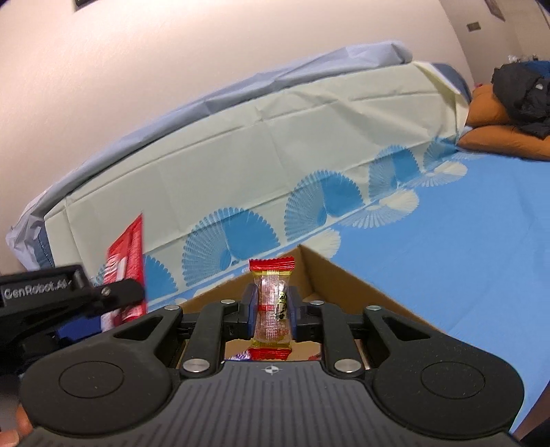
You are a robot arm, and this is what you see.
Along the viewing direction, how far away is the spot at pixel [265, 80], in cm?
71.9 centimeters

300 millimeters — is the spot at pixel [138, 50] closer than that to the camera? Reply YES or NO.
NO

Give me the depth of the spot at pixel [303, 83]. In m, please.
0.721 meters

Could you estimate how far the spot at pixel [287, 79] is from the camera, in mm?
708 millimeters

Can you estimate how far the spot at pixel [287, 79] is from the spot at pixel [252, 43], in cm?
23.1 centimeters

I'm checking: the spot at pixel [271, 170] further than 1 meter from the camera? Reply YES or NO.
NO

